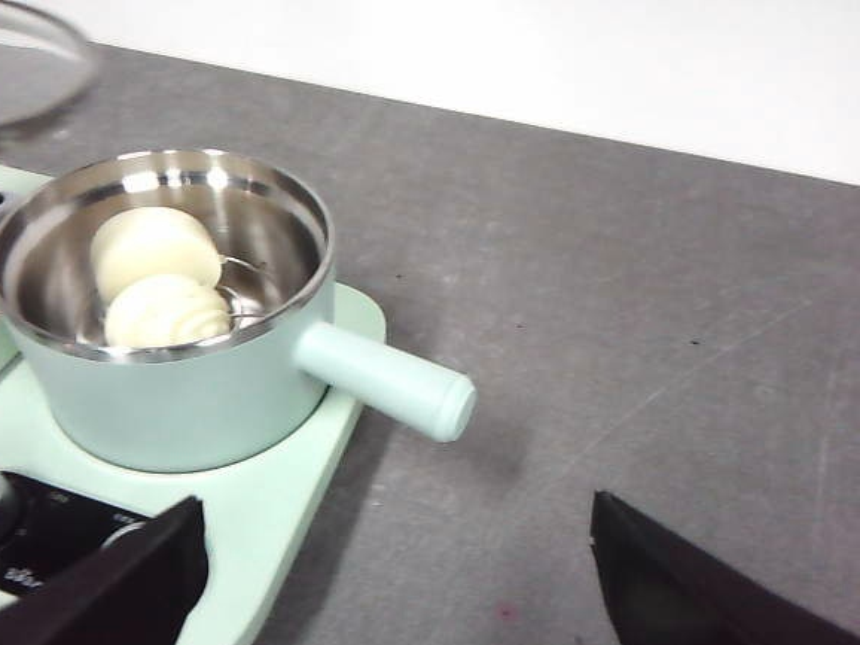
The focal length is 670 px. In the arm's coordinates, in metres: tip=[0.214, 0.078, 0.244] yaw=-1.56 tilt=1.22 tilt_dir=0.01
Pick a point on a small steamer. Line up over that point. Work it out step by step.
Small steamer: pixel (192, 395)
Going straight down, the gripper lands: below the image
Gap right in the image ≈ -0.090 m
Gap up in the image ≈ 0.134 m
Image right, in the arm's axes = (cos(yaw), sin(yaw)) = (cos(-1.56), sin(-1.56)) = (0.011, -1.000)
Image up, in the arm's axes = (-sin(yaw), cos(yaw)) = (1.000, 0.011)
Move = gap right × image right + gap up × image up = -0.090 × (0.011, -1.000) + 0.134 × (1.000, 0.011) = (0.133, 0.091) m
Target = tip + move = (0.214, 0.078) + (0.133, 0.091) = (0.347, 0.169) m
Distance to move = √(0.133² + 0.091²) = 0.161 m
Lined up before moving (within 0.02 m)? 0.161 ≥ 0.02, so no
